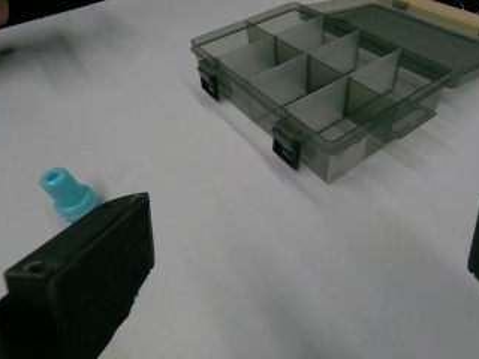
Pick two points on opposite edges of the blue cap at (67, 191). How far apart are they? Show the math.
Real size ≈ 2.2 cm
Edge pixels: (54, 206), (77, 182)
Size in pixels = √((77 - 54)² + (206 - 182)²) = 33 px
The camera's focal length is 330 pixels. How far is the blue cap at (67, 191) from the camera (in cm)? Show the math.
Distance from the camera = focal length × real size / size in pixels = 330 × 2.2 / 33 = 22.0 cm
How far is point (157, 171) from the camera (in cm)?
25.9
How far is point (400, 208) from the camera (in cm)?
21.7
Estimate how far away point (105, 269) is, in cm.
6.8
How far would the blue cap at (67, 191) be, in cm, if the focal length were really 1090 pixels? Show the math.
Distance from the camera = focal length × real size / size in pixels = 1090 × 2.2 / 33 = 72.7 cm
